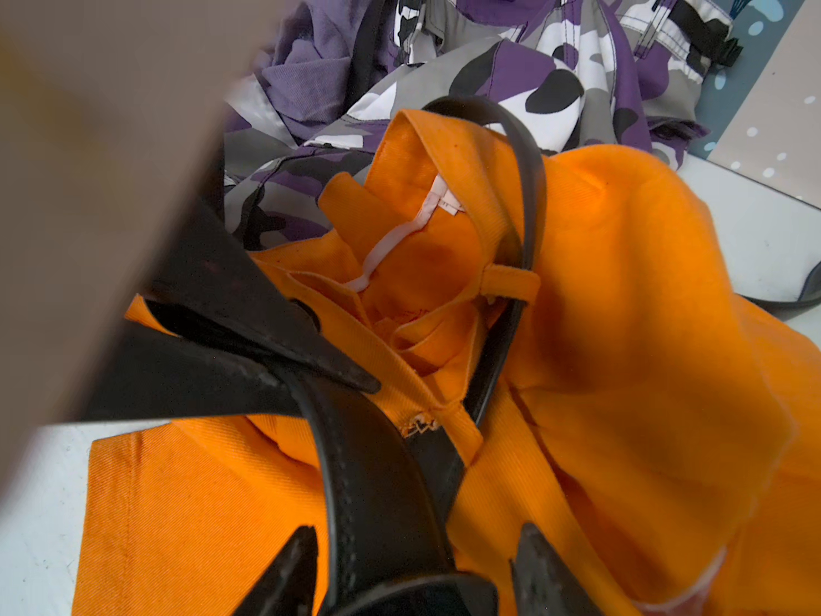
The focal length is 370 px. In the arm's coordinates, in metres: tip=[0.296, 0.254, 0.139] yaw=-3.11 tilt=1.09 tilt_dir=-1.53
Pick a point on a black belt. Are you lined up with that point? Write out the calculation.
Black belt: pixel (375, 489)
Going straight down, the gripper lands at: (417, 542)
Gap right in the picture ≈ -0.009 m
Gap up in the picture ≈ 0.006 m
Picture right, in the arm's axes = (cos(yaw), sin(yaw)) = (cos(-3.11), sin(-3.11)) = (-1.000, -0.032)
Picture up, in the arm's axes = (-sin(yaw), cos(yaw)) = (0.032, -1.000)
Move = gap right × picture right + gap up × picture up = -0.009 × (-1.000, -0.032) + 0.006 × (0.032, -1.000) = (0.009, -0.006) m
Goal = tip + move = (0.296, 0.254) + (0.009, -0.006) = (0.305, 0.248) m
Length of the move = √(0.009² + (-0.006)²) = 0.011 m
Lined up (within 0.02 m)? 0.011 < 0.02, so yes
